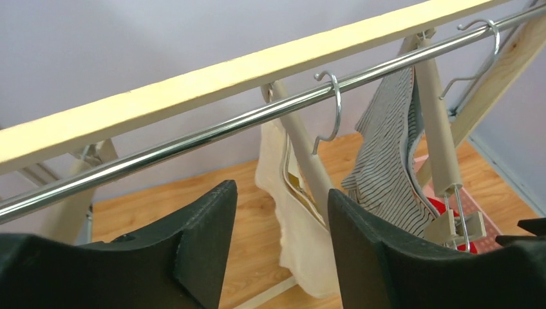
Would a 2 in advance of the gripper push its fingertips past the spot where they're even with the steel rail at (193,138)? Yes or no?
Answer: yes
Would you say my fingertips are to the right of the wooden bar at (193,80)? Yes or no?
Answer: yes
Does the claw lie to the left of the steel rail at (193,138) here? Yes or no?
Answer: no
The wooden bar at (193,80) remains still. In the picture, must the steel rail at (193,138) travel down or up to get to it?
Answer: up
